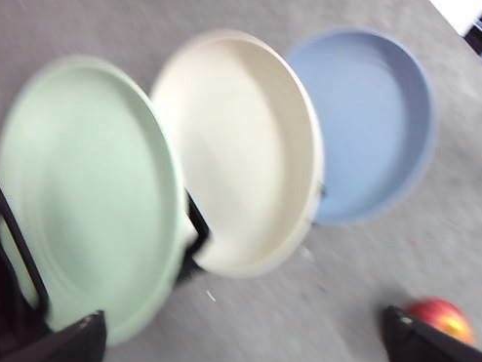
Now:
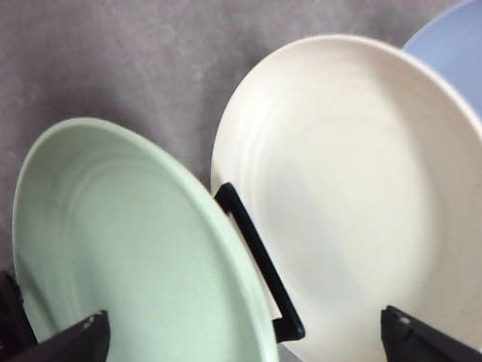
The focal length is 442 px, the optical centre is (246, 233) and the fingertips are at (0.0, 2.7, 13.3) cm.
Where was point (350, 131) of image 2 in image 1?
[233, 102]
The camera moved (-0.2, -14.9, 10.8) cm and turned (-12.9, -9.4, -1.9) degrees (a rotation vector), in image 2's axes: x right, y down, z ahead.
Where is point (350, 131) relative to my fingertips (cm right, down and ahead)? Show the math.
Match in image 1: (233, 102)
Lens distortion: small
Corrected for the turn = (233, 102) rotated by (12.9, 9.4, 1.9) degrees = (315, -18)
Parallax in y = -18 - 131 = -149 px
Pixels from centre = -18 - 233 = -251 px
Depth = (focal length * move down - pixels from centre * move ahead) / parallax = (442 * (-14.9) - (-251) * 10.8) / (-149) = (-6585.8 - (-2710.8)) / (-149) = -3875 / (-149) = 26.0 cm
Right of the camera = (x - centre x) * depth / focal length = (350 - 246) * 26.0 / 442 = 6.1 cm
Down from the camera = (y - centre y) * depth / focal length = (131 - 233) * 26.0 / 442 = -6.0 cm
Offset = (right, down, depth) - fingertips = (6.1, -6.0, 26.0) - (0.0, 2.7, 13.3) = (6.1, -8.7, 12.7) cm
Between the fingers? no
